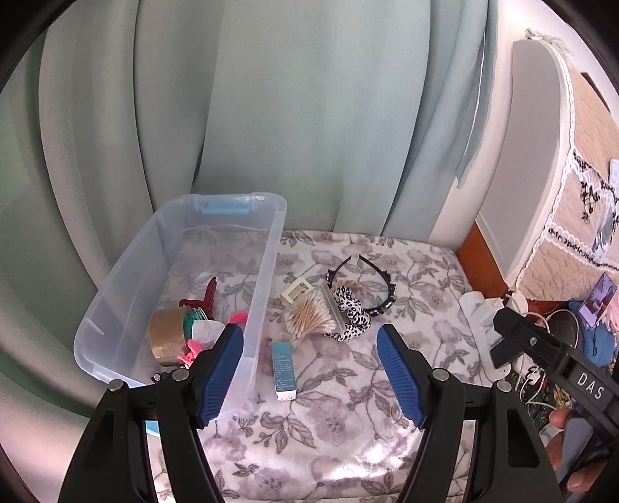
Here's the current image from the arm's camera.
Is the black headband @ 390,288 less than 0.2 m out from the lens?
Nope

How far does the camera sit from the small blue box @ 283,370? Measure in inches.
10.8 in

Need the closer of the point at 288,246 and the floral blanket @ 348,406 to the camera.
The floral blanket @ 348,406

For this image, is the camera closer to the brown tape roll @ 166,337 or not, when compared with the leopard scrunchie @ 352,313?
Yep

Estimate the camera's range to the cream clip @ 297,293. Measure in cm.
38.9 cm

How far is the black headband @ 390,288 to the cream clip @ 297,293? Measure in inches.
6.9 in

